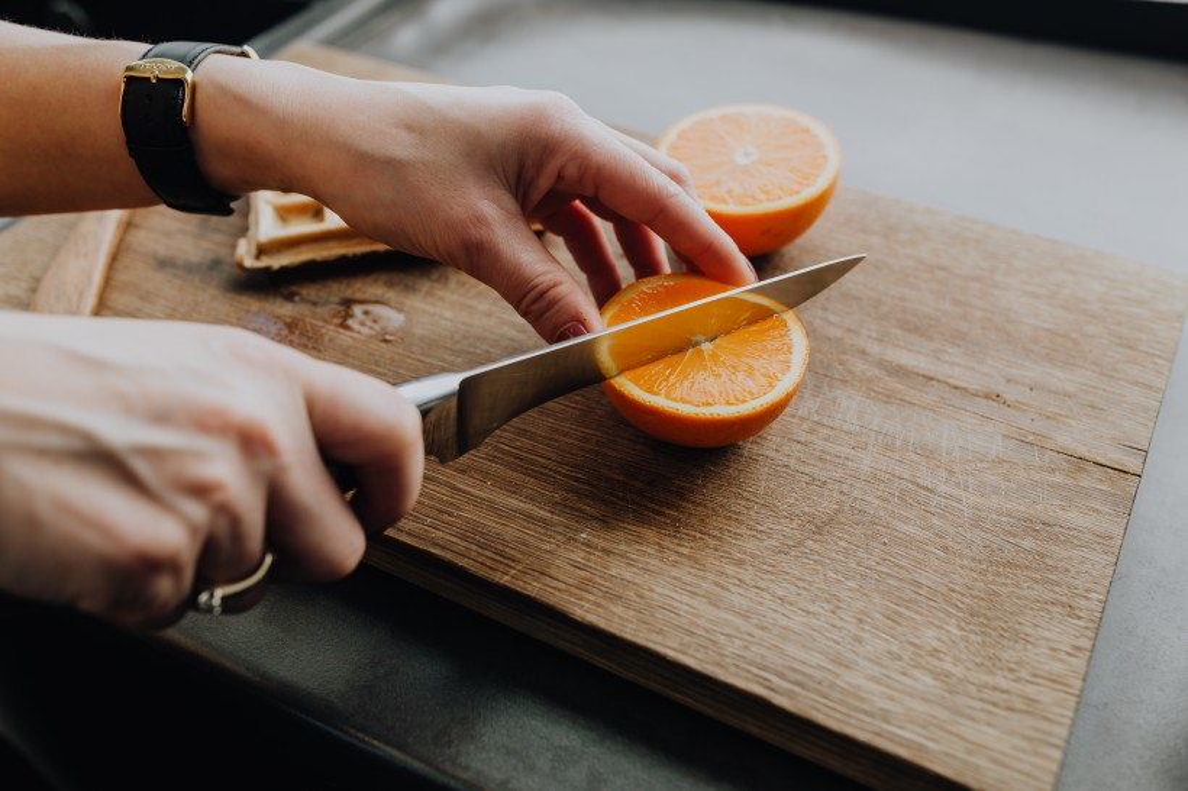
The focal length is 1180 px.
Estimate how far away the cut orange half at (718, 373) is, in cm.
37.8
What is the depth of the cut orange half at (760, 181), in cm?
44.5
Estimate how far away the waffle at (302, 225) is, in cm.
45.8
